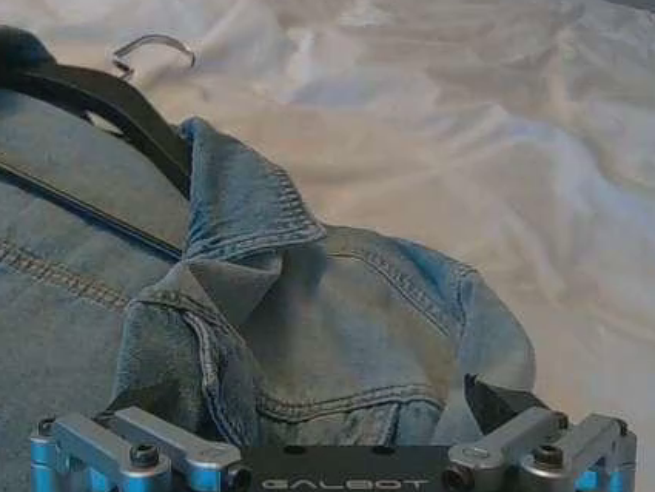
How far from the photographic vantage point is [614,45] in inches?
41.35

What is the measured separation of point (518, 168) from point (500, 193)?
4.7cm

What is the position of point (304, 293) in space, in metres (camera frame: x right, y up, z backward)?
(-0.013, -0.026, -0.326)

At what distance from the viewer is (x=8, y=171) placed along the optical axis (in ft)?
1.184

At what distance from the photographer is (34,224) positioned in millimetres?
340

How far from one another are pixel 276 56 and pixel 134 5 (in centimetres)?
14.9

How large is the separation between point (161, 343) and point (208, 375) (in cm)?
2.6

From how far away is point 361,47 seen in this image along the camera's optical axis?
2.082ft

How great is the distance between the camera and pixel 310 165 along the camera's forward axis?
49.5 cm

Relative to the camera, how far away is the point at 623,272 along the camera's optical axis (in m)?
0.477

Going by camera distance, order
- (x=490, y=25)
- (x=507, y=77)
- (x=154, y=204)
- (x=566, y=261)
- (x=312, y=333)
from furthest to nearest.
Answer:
(x=490, y=25), (x=507, y=77), (x=566, y=261), (x=154, y=204), (x=312, y=333)

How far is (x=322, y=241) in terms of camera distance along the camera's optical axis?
345 mm

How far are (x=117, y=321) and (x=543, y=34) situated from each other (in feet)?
2.877

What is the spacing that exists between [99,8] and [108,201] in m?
0.302

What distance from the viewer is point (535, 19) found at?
1.031 m

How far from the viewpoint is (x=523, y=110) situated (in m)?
0.639

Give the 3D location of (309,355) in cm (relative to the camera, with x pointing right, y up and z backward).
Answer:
(-1.0, -5.5, -30.5)

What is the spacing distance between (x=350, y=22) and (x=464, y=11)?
0.292 meters

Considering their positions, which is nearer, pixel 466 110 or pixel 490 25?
pixel 466 110

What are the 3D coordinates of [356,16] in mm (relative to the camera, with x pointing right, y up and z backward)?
(36, 289, -764)

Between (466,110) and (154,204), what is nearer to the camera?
(154,204)

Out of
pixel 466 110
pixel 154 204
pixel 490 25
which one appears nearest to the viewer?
pixel 154 204

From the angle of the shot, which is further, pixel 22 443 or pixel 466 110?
pixel 466 110
